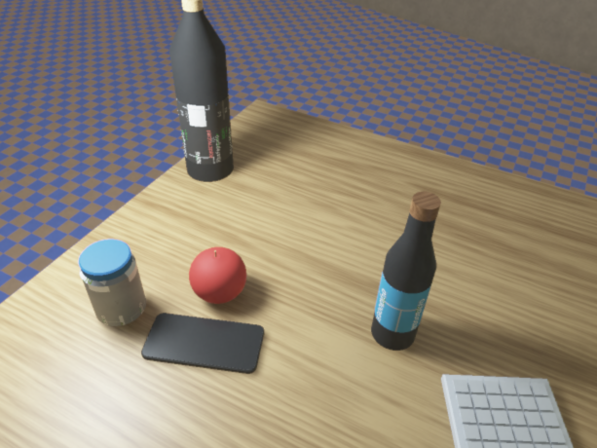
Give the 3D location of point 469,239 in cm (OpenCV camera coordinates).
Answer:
(28.2, 2.5, 82.8)

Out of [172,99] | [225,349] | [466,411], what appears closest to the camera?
[466,411]

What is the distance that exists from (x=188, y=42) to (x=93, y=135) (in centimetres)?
176.5

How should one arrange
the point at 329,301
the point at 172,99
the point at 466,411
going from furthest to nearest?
the point at 172,99 > the point at 329,301 > the point at 466,411

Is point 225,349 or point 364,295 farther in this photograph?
point 364,295

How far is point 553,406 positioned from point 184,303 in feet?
1.600

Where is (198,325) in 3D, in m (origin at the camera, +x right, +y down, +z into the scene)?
(-0.134, 0.136, 0.674)

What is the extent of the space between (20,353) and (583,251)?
841mm

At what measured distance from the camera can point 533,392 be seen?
60.7 cm

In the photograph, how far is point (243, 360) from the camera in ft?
2.086

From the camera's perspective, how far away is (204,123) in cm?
83.9

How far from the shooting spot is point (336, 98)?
2672mm

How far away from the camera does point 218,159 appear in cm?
89.6

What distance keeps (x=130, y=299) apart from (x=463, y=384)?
1.413 ft

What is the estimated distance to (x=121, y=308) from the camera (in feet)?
2.141

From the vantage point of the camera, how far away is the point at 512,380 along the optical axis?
620 millimetres

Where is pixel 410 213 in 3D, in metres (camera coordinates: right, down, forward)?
(0.120, -0.011, 0.540)

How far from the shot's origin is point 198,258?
68.5 cm

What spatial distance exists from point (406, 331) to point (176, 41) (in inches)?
21.39

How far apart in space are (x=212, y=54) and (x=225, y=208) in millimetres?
254

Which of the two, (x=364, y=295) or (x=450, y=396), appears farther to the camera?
(x=364, y=295)

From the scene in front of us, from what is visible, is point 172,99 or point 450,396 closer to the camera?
point 450,396

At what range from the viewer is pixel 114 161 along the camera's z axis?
2.192 meters
